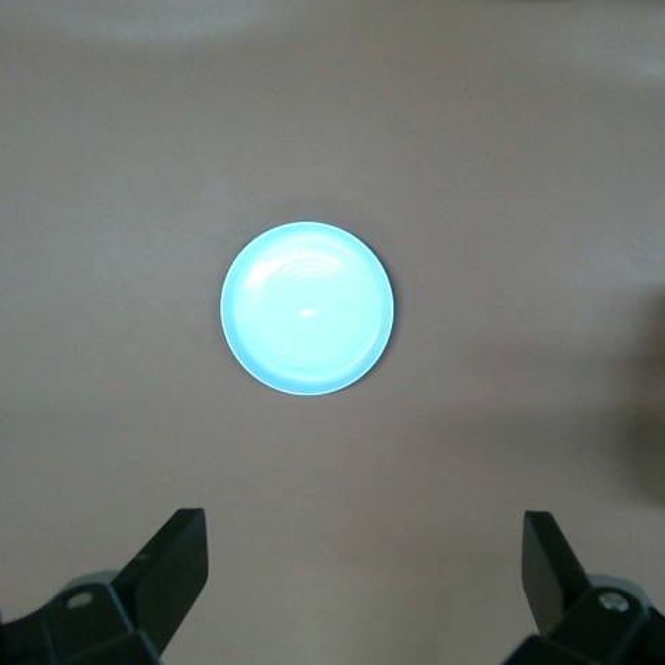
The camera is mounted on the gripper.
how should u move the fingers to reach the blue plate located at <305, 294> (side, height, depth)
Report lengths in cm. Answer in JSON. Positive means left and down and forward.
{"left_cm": 9.1, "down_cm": -7.3, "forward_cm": 42.9}
